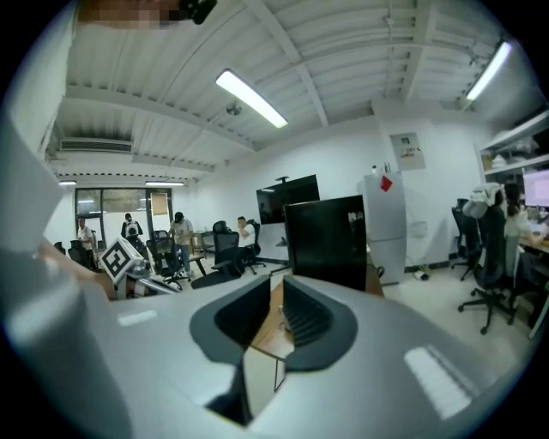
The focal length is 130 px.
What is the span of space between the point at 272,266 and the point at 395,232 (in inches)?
91.43

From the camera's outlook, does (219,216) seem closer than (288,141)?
No

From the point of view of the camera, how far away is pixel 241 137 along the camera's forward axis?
2.465m

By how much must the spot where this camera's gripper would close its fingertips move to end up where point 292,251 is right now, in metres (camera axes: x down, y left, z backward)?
(0.138, -0.095, -0.554)

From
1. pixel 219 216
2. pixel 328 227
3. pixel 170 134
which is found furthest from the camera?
pixel 219 216

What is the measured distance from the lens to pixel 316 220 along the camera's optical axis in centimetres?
58.4

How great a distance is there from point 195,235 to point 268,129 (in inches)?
158.41

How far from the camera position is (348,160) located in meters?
1.868

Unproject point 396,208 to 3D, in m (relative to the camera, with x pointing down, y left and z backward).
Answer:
(-0.080, -1.471, -1.239)

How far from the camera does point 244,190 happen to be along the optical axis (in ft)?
10.019

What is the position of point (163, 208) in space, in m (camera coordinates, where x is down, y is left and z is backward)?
(-0.236, 4.079, -3.813)

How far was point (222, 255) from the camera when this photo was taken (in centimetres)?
160.6

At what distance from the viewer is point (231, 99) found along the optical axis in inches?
55.70

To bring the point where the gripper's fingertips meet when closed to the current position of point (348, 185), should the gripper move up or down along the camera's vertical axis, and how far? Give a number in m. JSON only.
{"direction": "up", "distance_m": 0.532}

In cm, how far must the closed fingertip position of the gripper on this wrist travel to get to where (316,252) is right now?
54.6

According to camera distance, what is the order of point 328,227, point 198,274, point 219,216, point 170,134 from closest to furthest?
point 328,227, point 170,134, point 198,274, point 219,216

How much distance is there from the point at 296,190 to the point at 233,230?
2009 millimetres

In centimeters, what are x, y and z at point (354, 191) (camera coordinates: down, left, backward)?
(-37.6, -124.7, -185.4)

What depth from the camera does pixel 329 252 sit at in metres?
0.565

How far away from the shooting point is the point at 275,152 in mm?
2597

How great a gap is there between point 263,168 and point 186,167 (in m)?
2.181

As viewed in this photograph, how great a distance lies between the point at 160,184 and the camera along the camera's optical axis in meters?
3.069

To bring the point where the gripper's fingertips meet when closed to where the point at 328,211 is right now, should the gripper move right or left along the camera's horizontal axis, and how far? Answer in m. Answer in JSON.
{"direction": "right", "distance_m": 0.243}

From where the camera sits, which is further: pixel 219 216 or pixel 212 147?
pixel 219 216

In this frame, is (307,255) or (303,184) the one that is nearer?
(307,255)

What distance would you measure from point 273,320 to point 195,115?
2.644 meters

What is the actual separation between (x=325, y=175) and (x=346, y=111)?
1330mm
